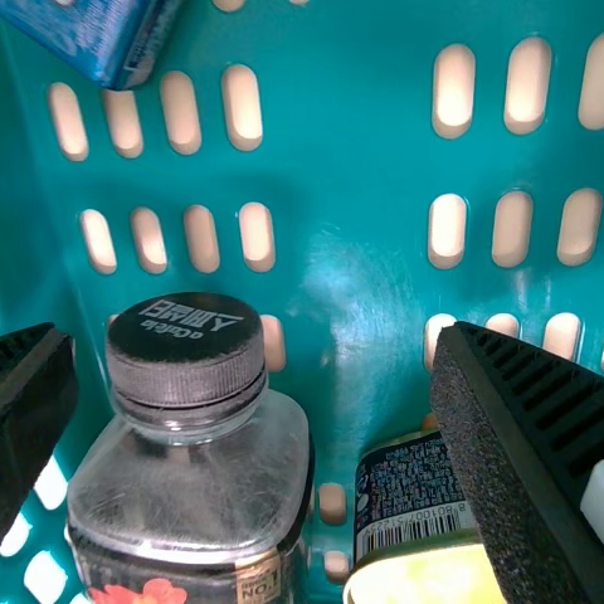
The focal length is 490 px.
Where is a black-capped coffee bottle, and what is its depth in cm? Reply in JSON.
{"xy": [190, 473], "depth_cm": 12.3}
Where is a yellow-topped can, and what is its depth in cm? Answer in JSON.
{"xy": [420, 534], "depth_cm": 13.0}
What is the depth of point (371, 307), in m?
0.154
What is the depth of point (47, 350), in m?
0.103
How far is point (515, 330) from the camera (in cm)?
15.1
